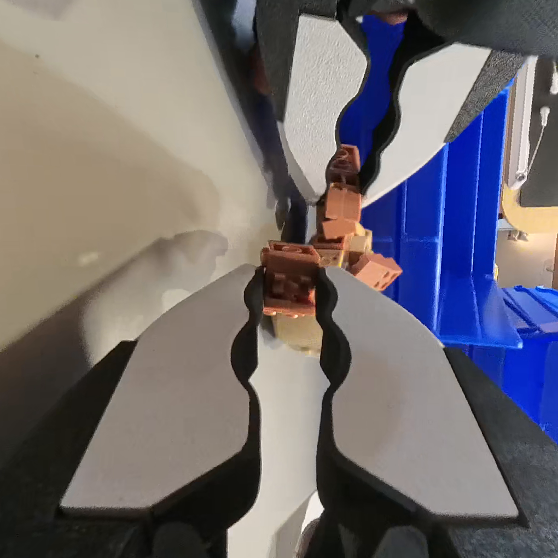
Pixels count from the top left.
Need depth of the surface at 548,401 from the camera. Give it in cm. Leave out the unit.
32.9
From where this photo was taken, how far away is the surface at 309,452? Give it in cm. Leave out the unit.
29.6
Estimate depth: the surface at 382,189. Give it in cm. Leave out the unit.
20.5
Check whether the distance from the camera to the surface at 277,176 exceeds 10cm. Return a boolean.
true
